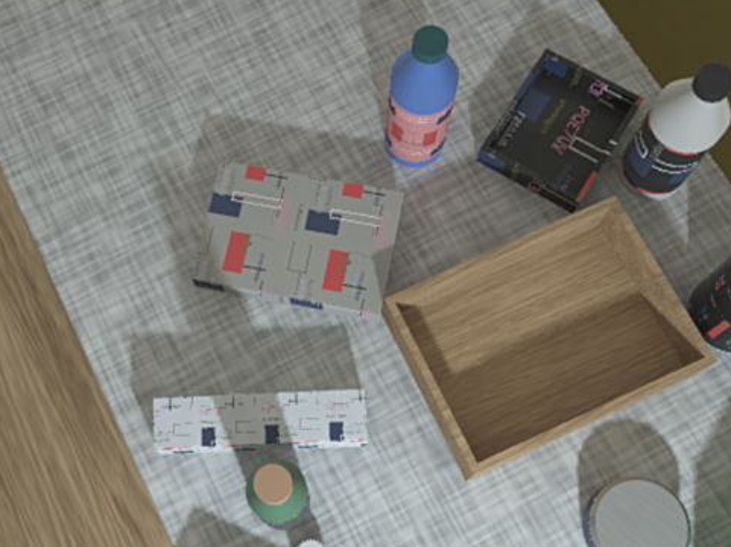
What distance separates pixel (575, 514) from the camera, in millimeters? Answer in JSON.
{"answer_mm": 891}

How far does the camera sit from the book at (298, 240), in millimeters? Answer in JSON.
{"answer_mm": 937}

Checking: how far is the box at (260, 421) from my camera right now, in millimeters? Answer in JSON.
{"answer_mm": 871}

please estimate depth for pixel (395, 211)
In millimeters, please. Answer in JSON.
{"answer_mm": 949}

